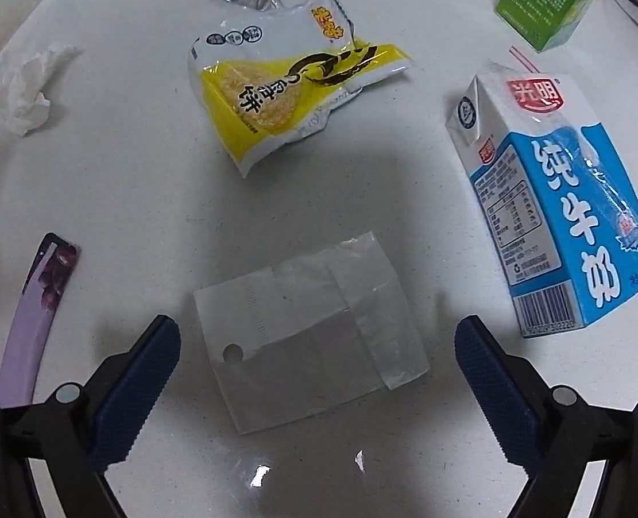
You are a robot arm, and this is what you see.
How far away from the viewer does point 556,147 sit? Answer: Close to 112 millimetres.
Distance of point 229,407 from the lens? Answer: Somewhere near 125 millimetres.
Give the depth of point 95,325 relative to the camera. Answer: It's 129 millimetres away.
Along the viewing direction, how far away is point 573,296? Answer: Estimated at 99 millimetres.
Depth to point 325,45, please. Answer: The camera is 154 millimetres from point 325,45.
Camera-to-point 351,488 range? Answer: Around 120 millimetres.
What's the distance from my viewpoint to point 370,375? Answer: 131 millimetres, roughly.
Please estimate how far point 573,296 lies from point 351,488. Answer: Somewhere around 109 millimetres.
